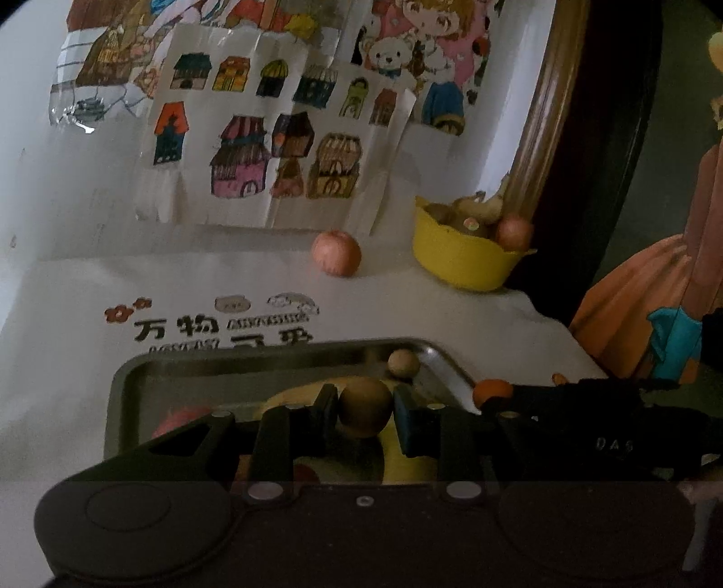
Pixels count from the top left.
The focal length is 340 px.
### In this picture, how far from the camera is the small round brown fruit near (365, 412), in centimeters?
Roughly 13.9 cm.

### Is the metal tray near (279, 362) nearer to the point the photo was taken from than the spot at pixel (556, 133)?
yes

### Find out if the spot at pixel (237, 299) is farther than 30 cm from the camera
yes

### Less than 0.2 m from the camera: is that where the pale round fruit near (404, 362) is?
no

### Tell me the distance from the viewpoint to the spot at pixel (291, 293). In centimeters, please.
Close to 39.7 cm.

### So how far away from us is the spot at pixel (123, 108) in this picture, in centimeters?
The depth is 27.0 cm.

